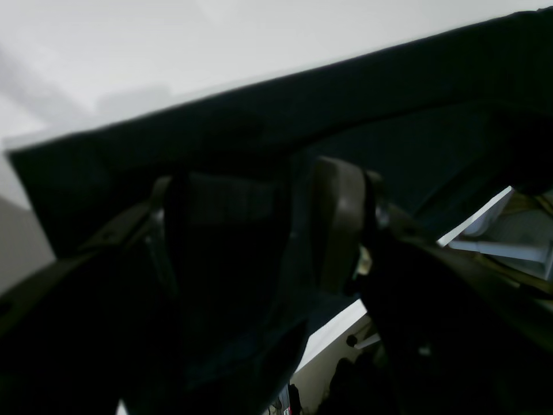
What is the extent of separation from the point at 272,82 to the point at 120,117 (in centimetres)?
7.0

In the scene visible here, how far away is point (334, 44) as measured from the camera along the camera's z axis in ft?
0.56

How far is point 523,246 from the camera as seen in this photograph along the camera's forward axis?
1297 millimetres

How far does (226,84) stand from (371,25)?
104 mm

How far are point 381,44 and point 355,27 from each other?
0.074ft

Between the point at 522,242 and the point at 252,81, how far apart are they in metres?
1.57

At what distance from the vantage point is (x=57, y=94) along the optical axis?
0.351 ft

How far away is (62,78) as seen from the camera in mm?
107

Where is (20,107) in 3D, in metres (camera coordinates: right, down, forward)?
(-0.087, -0.034, 0.101)

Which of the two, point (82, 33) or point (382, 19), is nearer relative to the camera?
point (82, 33)

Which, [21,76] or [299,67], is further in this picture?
[299,67]

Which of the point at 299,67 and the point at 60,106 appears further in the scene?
the point at 299,67

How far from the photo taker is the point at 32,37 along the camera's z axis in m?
0.10

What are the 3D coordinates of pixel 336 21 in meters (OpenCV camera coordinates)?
(0.033, -0.101, 0.172)

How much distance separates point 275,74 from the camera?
152 mm

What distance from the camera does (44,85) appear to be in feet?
0.34

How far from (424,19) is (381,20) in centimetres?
5.0

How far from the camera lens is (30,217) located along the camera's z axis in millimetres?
105

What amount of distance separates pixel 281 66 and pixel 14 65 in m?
0.11

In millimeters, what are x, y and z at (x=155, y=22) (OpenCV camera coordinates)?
(-47, -72, 119)

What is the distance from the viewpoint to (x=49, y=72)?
0.10 m
